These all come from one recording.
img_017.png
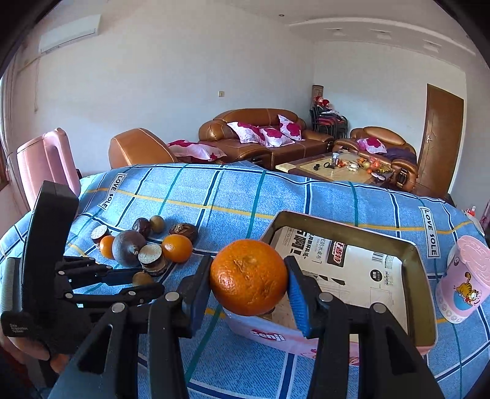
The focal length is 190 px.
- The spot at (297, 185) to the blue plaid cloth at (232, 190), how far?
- 10.8 cm
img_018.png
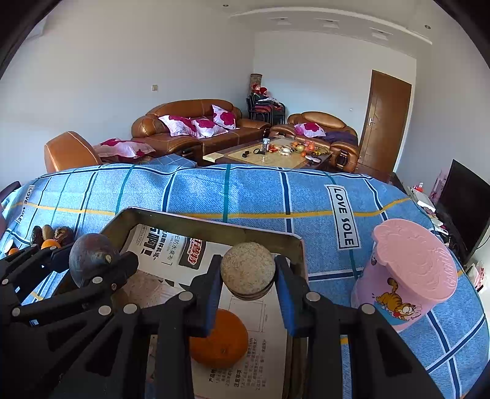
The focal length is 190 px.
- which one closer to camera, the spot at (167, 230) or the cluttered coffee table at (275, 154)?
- the spot at (167, 230)
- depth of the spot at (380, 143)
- 298.8 cm
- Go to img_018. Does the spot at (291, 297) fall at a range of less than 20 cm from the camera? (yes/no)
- yes
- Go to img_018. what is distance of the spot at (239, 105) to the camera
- 360.1 cm
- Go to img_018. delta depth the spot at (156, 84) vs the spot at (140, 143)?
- 63.8 cm
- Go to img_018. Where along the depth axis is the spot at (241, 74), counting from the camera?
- 322.9 cm
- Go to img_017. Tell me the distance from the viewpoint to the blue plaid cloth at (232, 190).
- 30.1 cm
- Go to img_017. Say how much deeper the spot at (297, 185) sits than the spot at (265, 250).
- 19.6 cm
